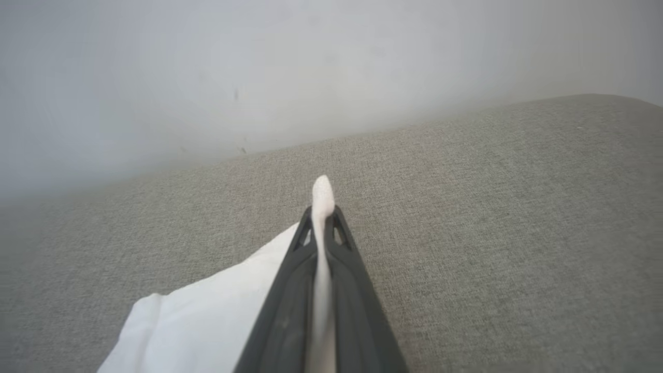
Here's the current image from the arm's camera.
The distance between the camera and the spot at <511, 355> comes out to 9.3 cm.
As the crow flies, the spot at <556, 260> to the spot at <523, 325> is 4.2 cm.
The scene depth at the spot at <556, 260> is 12.0 cm.
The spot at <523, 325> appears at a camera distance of 10.0 cm.
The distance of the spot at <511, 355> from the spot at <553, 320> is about 2.6 cm.
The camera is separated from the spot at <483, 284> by 11.2 cm.
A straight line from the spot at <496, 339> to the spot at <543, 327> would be 2.2 cm long.
